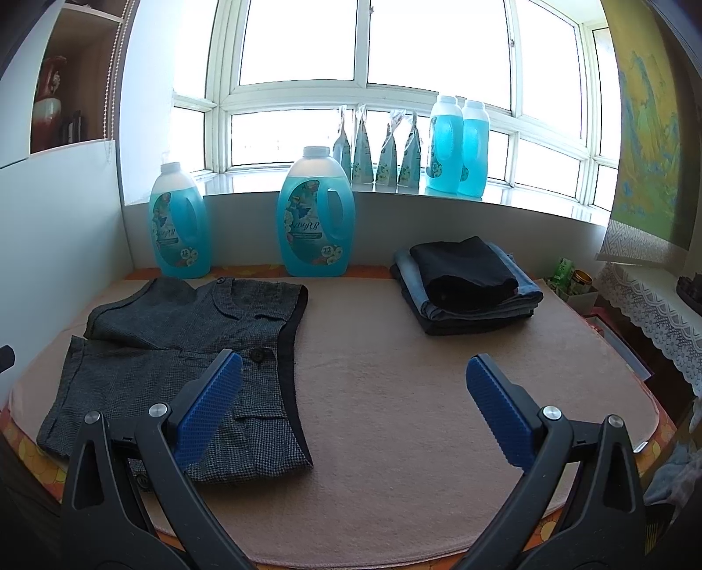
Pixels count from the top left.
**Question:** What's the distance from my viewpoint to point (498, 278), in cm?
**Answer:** Approx. 40.3 centimetres.

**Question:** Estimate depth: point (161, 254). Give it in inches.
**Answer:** Approx. 21.1 inches.

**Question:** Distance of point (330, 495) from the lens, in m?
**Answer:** Approx. 0.188 metres.

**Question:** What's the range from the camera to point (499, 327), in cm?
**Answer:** Approx. 42.1 centimetres.

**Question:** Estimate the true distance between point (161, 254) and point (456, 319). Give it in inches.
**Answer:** Approx. 25.7 inches.

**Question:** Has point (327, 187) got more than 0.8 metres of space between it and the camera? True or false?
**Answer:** False.

